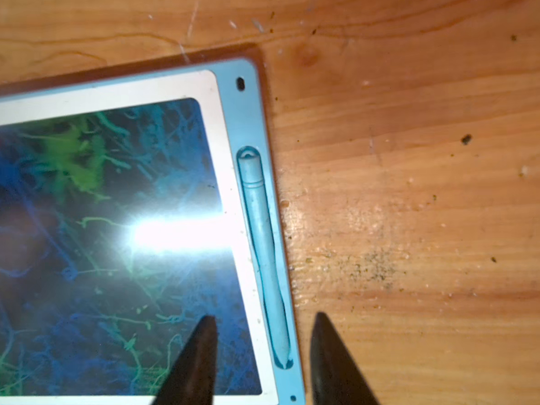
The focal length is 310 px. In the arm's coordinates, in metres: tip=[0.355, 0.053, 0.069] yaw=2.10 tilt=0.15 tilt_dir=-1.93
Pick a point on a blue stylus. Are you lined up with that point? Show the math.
Blue stylus: pixel (248, 155)
Going straight down, the gripper lands at: (278, 238)
Error right in the image: about -0.014 m
Error up in the image: about 0.037 m
Image right, in the arm's axes = (cos(yaw), sin(yaw)) = (cos(2.10), sin(2.10)) = (-0.505, 0.863)
Image up, in the arm's axes = (-sin(yaw), cos(yaw)) = (-0.863, -0.505)
Move = error right * image right + error up * image up = -0.014 * (-0.505, 0.863) + 0.037 * (-0.863, -0.505) = (-0.025, -0.031) m
Target = tip + move = (0.355, 0.053) + (-0.025, -0.031) = (0.330, 0.022) m
Distance to move = sqrt((-0.025)^2 + (-0.031)^2) = 0.040 m
Lined up (within 0.02 m)? 0.040 >= 0.02, so no
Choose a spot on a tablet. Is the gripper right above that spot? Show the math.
Tablet: pixel (48, 233)
Going straight down, the gripper lands at: (278, 238)
Error right in the image: about -0.116 m
Error up in the image: about -0.005 m
Image right, in the arm's axes = (cos(yaw), sin(yaw)) = (cos(2.10), sin(2.10)) = (-0.505, 0.863)
Image up, in the arm's axes = (-sin(yaw), cos(yaw)) = (-0.863, -0.505)
Move = error right * image right + error up * image up = -0.116 * (-0.505, 0.863) + (-0.005) * (-0.863, -0.505) = (0.063, -0.098) m
Target = tip + move = (0.355, 0.053) + (0.063, -0.098) = (0.418, -0.045) m
Distance to move = sqrt(0.063^2 + (-0.098)^2) = 0.117 m
Lined up (within 0.02 m)? 0.117 >= 0.02, so no
